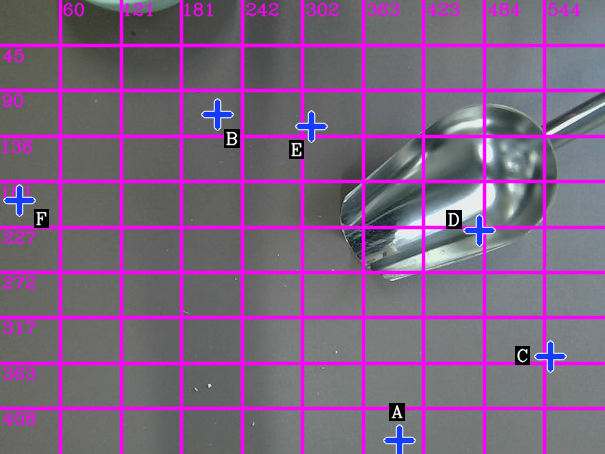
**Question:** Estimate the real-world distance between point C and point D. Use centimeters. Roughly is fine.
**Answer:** 12 cm

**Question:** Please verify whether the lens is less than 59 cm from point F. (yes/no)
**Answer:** yes

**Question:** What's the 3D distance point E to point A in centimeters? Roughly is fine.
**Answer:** 25 cm

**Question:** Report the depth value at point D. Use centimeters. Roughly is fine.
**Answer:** 31 cm

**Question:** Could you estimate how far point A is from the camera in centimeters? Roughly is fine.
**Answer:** 34 cm

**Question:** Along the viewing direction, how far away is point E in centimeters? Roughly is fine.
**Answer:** 33 cm

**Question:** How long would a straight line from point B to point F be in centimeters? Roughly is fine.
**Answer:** 17 cm

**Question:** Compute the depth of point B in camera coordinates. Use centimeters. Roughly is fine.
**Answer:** 33 cm

